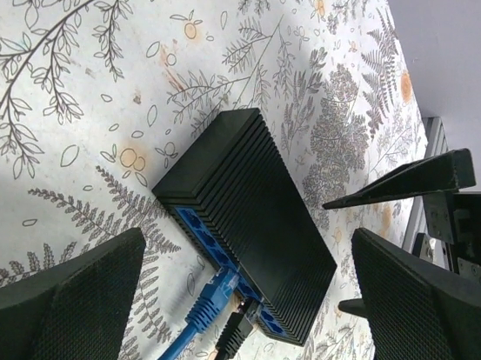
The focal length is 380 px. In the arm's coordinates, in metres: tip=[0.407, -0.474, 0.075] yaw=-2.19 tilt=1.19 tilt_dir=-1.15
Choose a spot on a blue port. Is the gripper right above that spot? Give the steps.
Blue port: at (186, 213)
Where the gripper would land: (159, 226)
Error right in the picture ≈ 0.008 m
Error up in the picture ≈ 0.006 m
Picture right, in the arm's axes = (cos(yaw), sin(yaw)) = (cos(-2.19), sin(-2.19)) = (-0.580, -0.814)
Picture up, in the arm's axes = (-sin(yaw), cos(yaw)) = (0.814, -0.580)
Move = error right × picture right + error up × picture up = 0.008 × (-0.580, -0.814) + 0.006 × (0.814, -0.580) = (0.000, -0.010) m
Goal = tip + move = (0.407, -0.474) + (0.000, -0.010) = (0.407, -0.484) m
Length of the move = √(0.000² + (-0.010)²) = 0.010 m
Lined up (within 0.02 m)? 0.010 < 0.02, so yes
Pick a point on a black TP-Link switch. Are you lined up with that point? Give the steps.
Black TP-Link switch: at (228, 194)
Where the gripper would land: (159, 226)
Error right in the picture ≈ 0.021 m
Error up in the picture ≈ 0.016 m
Picture right, in the arm's axes = (cos(yaw), sin(yaw)) = (cos(-2.19), sin(-2.19)) = (-0.580, -0.814)
Picture up, in the arm's axes = (-sin(yaw), cos(yaw)) = (0.814, -0.580)
Move = error right × picture right + error up × picture up = 0.021 × (-0.580, -0.814) + 0.016 × (0.814, -0.580) = (0.001, -0.026) m
Goal = tip + move = (0.407, -0.474) + (0.001, -0.026) = (0.408, -0.500) m
Length of the move = √(0.001² + (-0.026)²) = 0.026 m
Lined up (within 0.02 m)? 0.026 ≥ 0.02, so no
